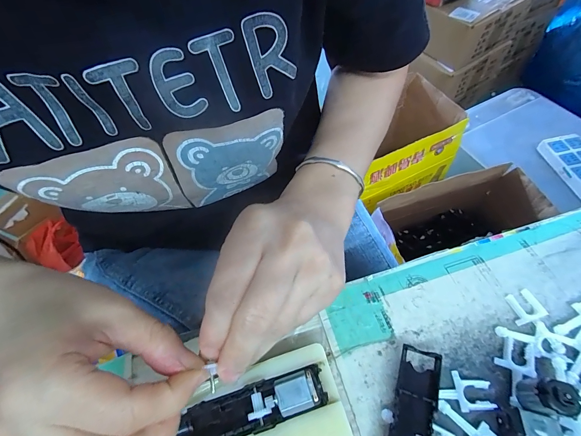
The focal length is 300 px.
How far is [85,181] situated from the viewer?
0.604 feet

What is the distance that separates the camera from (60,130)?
16.3 centimetres

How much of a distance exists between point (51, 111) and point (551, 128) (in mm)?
1025

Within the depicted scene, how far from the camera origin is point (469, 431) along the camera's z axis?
173 mm

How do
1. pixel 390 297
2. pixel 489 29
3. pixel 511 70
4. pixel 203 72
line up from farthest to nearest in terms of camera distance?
pixel 511 70 > pixel 489 29 > pixel 390 297 > pixel 203 72

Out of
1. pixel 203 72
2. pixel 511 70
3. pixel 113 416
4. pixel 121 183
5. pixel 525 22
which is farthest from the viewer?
pixel 511 70

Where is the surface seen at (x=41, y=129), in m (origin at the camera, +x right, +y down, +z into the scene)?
(-0.133, -0.048, 0.160)

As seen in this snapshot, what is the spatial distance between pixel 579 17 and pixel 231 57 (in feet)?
5.038

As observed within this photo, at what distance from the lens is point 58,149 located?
0.549 feet

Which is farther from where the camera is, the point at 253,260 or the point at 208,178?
the point at 208,178

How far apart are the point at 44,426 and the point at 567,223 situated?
349 millimetres

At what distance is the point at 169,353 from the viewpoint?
0.143m

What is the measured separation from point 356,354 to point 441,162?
0.725 metres

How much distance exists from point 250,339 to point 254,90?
0.137m

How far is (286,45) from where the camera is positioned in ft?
0.542

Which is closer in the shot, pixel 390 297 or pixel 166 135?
pixel 166 135

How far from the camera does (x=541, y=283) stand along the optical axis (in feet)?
0.713

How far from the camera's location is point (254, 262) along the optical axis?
0.443 feet

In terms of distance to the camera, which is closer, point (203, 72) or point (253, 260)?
point (253, 260)

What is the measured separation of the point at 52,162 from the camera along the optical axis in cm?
17.0

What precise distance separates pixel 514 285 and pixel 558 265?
0.039 meters

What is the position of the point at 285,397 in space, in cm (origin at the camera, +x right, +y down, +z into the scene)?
(-0.3, 10.3, 17.1)

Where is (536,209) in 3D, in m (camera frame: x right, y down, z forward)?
(0.476, -0.016, 0.577)
